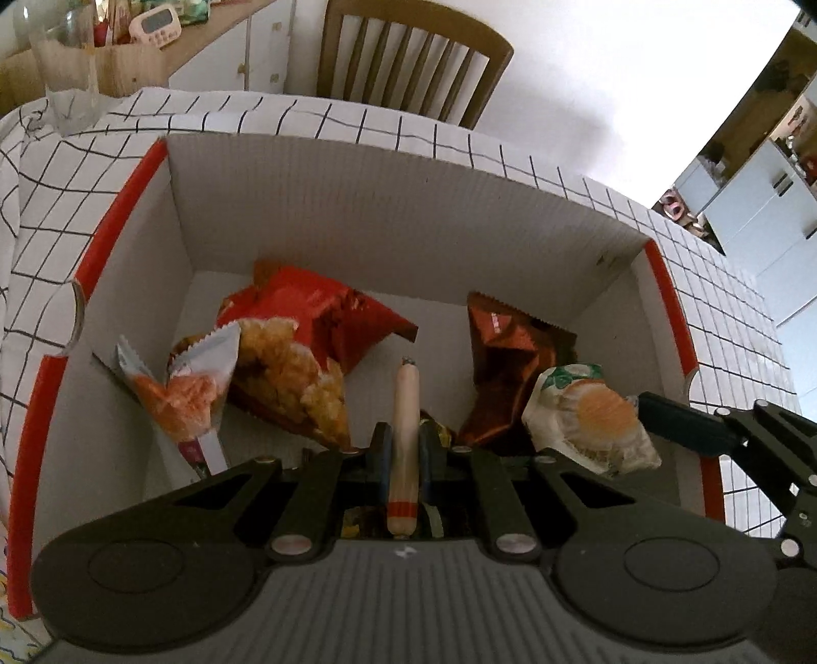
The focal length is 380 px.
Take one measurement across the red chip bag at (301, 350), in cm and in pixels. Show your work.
Physical size ≈ 6.8 cm
Endpoints: (264, 418), (339, 282)
Size in pixels = √((339 − 264)² + (418 − 282)²) = 155 px
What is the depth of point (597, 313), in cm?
22.9
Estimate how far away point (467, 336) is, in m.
0.238
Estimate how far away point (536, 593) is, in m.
0.046
